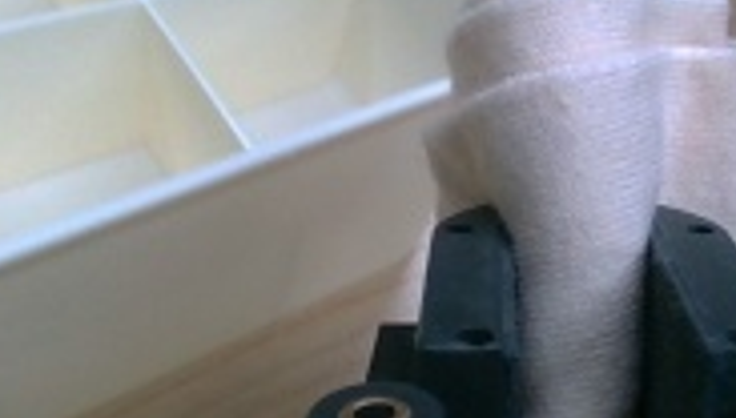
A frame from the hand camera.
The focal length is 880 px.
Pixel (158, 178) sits 22.3 cm from the camera.
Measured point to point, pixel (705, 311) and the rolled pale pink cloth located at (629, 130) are 2.2 cm apart.
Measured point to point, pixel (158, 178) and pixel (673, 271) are 16.3 cm apart.
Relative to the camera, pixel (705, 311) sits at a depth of 7.4 cm.
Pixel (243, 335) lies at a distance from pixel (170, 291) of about 4.6 cm.
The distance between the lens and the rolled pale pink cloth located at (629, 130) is 8.8 cm.
